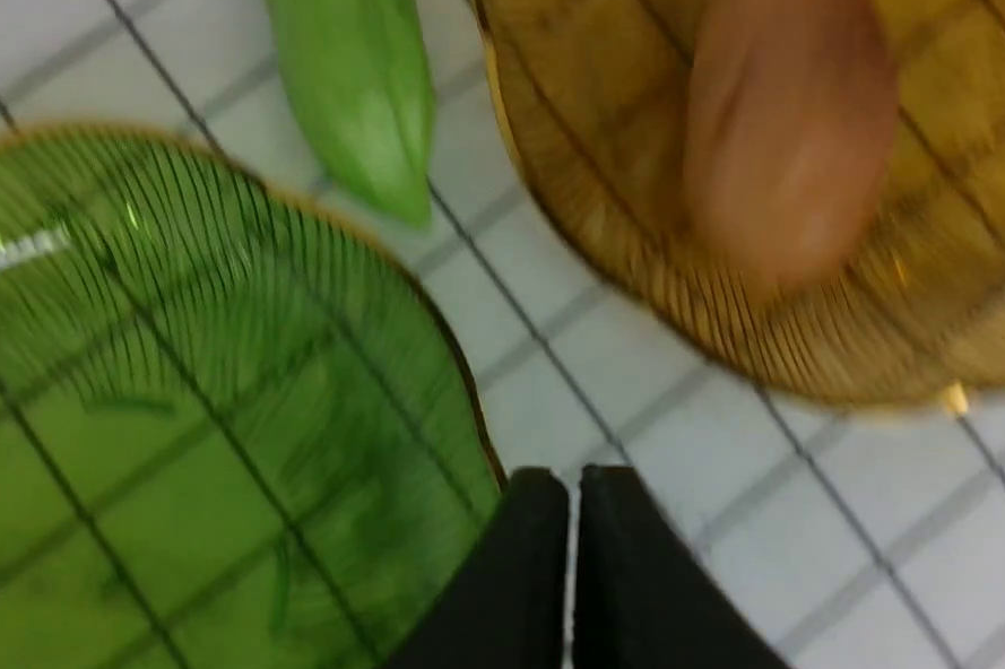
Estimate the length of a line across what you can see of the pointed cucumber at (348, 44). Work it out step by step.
Physical span ≈ 4.3 cm
Edge pixels: (278, 58), (421, 30)
Apparent span = √((421 - 278)² + (58 - 30)²) = 146 px
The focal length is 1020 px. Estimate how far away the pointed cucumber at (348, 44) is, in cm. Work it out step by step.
Distance = focal length · physical span / apparent span = 1020 · 4.3 / 146 = 30.0 cm
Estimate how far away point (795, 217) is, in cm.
29.2
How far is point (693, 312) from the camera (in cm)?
31.1
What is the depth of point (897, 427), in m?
0.33
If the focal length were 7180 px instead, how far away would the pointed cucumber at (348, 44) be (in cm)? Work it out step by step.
Distance = focal length · physical span / apparent span = 7180 · 4.3 / 146 = 211.5 cm
